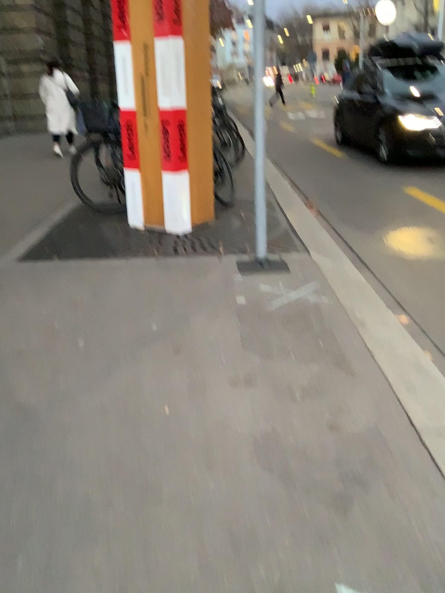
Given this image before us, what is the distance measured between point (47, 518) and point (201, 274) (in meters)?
2.20

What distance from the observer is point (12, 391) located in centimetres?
229

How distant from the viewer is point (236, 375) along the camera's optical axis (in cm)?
239

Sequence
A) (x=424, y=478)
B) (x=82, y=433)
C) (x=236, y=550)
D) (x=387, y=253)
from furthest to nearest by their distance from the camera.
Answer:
1. (x=387, y=253)
2. (x=82, y=433)
3. (x=424, y=478)
4. (x=236, y=550)

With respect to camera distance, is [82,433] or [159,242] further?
[159,242]

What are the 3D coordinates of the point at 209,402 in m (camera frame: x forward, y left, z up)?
(2.20, 0.05, -0.41)

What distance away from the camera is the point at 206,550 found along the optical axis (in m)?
1.52

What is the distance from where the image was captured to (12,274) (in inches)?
149

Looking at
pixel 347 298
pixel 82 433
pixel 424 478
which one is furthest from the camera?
pixel 347 298

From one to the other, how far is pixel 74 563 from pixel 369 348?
161 cm

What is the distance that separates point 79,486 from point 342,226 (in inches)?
144

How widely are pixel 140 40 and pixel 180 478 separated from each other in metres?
3.56

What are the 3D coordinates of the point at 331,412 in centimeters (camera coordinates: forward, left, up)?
(212, -41, -43)

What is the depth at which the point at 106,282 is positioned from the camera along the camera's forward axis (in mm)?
3557

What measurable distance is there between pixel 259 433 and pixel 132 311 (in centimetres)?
130

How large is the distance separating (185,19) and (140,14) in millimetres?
353

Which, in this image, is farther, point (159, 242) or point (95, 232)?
point (95, 232)

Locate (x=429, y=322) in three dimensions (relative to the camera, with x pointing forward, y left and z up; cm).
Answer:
(310, -113, -14)

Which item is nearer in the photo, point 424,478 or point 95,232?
point 424,478

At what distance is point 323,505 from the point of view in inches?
65.6

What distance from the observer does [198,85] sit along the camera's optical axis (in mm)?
4504

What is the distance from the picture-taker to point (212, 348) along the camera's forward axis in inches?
104

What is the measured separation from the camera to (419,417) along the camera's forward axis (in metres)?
2.09
